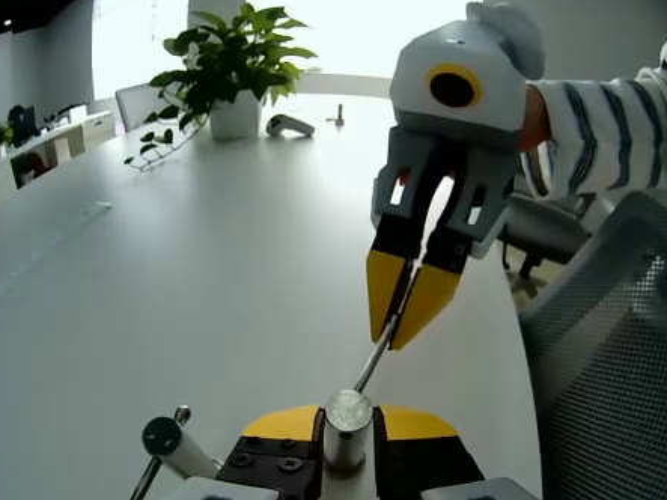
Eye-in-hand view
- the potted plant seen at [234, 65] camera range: 63.6 centimetres
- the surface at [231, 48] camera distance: 62.8 centimetres
